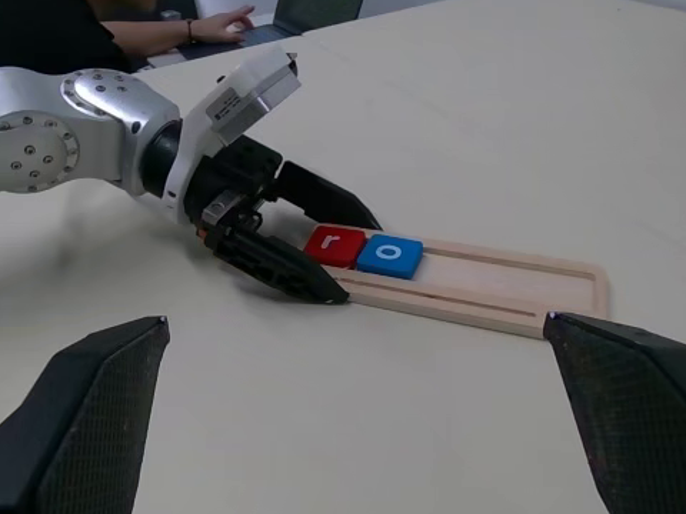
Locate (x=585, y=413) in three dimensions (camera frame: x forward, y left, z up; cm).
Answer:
(9.4, -3.9, -2.6)

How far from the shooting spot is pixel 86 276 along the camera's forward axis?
0.356 metres

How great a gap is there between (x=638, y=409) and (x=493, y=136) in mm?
420

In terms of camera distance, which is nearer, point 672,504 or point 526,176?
point 672,504

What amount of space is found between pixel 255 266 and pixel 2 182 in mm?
153

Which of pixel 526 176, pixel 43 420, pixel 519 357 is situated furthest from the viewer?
pixel 526 176

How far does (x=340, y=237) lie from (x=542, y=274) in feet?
0.384

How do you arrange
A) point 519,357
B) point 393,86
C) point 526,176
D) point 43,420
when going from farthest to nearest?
point 393,86 → point 526,176 → point 519,357 → point 43,420

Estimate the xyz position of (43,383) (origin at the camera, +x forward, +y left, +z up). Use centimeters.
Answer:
(6.8, 3.8, -1.6)

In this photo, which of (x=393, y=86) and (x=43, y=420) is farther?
(x=393, y=86)

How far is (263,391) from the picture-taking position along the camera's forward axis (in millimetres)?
266

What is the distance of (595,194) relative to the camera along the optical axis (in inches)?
15.46

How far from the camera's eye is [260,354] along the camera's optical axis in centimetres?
28.6

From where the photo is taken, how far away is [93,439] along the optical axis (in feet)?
0.216

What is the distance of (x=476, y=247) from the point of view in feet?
1.114

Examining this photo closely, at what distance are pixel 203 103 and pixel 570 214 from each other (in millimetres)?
240

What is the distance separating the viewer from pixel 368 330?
296mm

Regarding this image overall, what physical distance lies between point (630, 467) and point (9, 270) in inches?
15.44

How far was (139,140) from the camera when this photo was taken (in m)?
0.326

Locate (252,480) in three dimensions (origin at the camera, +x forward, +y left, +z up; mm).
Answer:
(228, 38, -93)

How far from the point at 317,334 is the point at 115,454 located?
0.223 m

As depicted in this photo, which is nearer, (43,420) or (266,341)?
(43,420)

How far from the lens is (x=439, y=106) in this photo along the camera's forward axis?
0.531 metres
